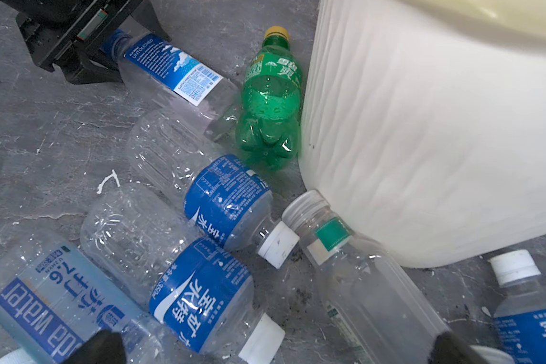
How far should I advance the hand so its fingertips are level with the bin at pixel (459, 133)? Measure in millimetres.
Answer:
Looks like 68 millimetres.
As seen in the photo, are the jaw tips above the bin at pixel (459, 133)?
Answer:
No.
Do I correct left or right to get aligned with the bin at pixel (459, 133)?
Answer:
Going by the photo, right.
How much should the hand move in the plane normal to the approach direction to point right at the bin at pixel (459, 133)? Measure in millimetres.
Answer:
Go 82 millimetres right and 35 millimetres up.
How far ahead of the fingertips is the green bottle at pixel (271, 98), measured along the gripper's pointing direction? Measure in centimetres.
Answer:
23.4 centimetres ahead.
